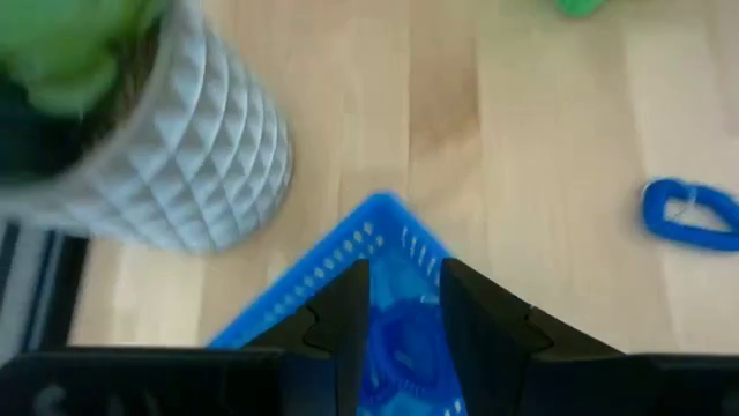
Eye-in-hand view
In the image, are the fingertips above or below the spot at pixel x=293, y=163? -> below
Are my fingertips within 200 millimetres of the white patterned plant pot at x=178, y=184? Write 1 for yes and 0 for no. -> 1
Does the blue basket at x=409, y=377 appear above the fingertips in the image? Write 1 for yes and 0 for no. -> 0
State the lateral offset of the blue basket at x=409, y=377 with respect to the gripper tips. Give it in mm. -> 10 right
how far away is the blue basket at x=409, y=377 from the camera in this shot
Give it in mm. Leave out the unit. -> 210
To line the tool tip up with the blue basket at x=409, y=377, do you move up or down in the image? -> down
